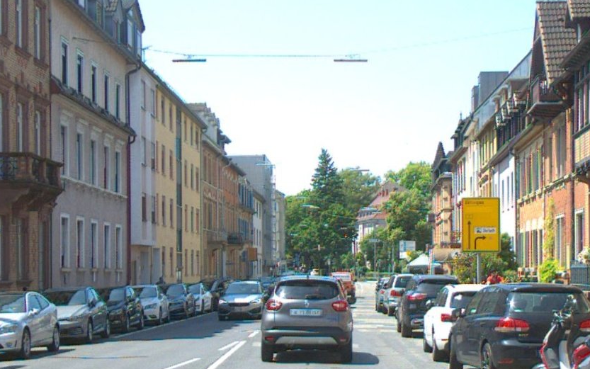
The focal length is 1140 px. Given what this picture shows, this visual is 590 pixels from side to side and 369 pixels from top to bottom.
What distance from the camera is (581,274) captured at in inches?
1319

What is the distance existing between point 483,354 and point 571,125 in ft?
84.2

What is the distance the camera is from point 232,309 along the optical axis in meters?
44.4

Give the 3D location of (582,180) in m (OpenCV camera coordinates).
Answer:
(8.90, -0.10, 35.28)

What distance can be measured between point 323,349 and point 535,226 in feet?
104

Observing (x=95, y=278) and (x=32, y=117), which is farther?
(x=95, y=278)

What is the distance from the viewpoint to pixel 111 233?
51.7 meters

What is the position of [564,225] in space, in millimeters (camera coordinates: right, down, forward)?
(9915, 1428, 41792)

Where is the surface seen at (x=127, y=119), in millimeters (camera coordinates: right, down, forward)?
(-8042, -2966, 55365)

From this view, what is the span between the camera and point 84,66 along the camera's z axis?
47162mm

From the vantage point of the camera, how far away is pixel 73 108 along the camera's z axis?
43959 millimetres

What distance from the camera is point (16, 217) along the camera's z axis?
3721cm

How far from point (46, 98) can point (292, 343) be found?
23286 mm

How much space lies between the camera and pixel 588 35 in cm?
3948

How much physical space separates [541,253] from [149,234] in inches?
790

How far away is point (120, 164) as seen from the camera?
5402 centimetres

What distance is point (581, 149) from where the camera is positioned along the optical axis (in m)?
34.3

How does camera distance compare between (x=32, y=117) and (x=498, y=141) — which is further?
(x=498, y=141)

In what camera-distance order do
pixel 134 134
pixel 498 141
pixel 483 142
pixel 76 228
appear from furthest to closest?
1. pixel 483 142
2. pixel 498 141
3. pixel 134 134
4. pixel 76 228

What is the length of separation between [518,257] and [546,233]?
38.7ft

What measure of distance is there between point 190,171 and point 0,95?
41.0 metres

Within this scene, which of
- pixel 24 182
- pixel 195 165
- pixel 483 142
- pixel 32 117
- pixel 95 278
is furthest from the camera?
pixel 195 165
